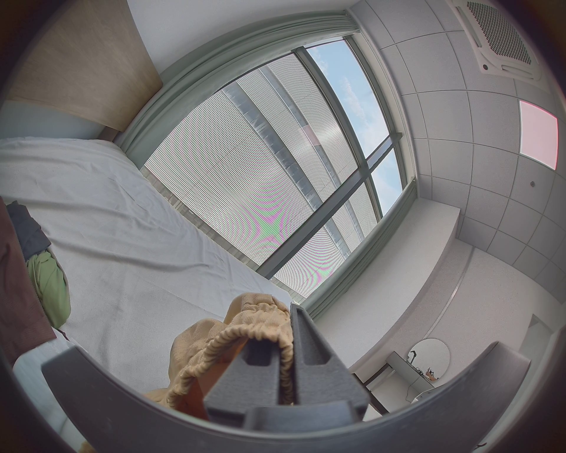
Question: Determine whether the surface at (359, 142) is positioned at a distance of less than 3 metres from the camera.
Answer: Yes

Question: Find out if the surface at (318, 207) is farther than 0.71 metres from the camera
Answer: Yes

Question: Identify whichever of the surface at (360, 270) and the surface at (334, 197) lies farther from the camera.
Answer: The surface at (360, 270)

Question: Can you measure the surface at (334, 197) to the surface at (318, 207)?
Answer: 0.20 metres

